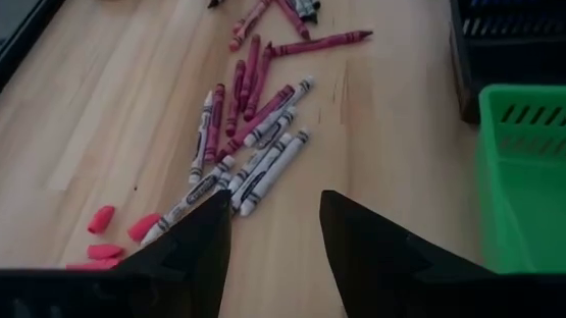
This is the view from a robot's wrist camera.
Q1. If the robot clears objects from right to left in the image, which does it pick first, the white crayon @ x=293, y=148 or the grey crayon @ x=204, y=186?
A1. the white crayon

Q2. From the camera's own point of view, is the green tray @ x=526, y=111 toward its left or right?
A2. right

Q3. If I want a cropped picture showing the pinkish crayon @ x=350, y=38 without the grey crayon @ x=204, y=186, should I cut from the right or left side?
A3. left

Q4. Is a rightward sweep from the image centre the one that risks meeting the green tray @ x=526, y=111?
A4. yes

